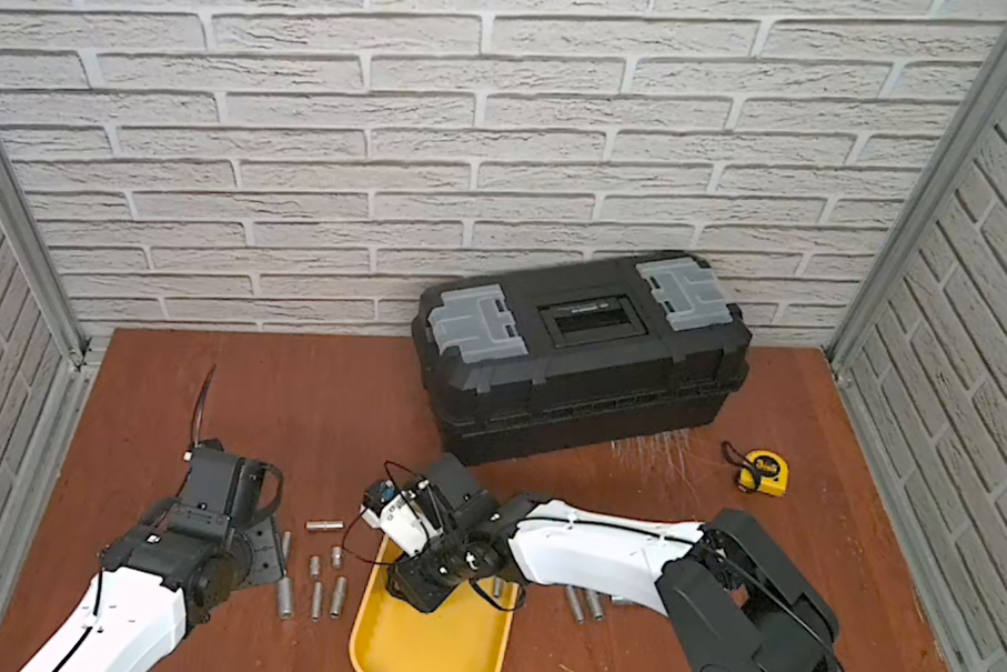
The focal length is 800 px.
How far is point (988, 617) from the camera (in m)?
0.955
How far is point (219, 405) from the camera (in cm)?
115.9
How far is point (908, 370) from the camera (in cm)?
111.4
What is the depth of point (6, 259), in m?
1.081
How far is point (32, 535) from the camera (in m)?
1.040
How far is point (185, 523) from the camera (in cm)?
65.6
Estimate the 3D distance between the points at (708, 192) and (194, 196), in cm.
68.6
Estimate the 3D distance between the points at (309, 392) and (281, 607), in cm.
34.7
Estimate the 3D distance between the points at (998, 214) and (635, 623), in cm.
64.1
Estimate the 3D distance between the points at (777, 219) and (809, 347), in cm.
25.6
